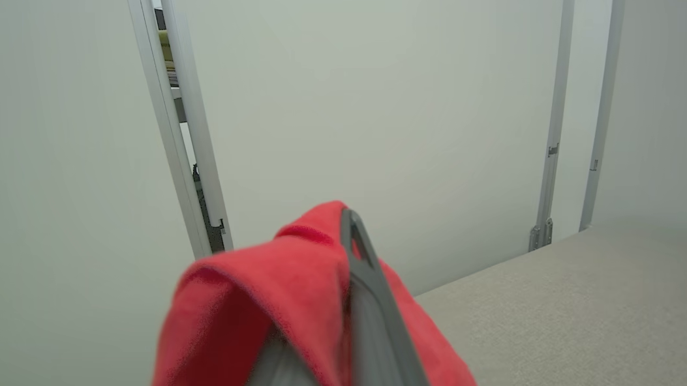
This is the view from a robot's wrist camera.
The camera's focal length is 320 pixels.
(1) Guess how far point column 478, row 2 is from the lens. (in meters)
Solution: 0.765 m
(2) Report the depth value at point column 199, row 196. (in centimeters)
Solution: 61.2 cm
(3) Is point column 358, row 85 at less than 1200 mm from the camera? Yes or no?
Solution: yes
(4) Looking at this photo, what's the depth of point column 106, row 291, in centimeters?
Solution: 56.3 cm
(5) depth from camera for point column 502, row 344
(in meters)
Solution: 0.444 m
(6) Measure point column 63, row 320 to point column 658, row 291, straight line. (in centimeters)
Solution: 103.5 cm
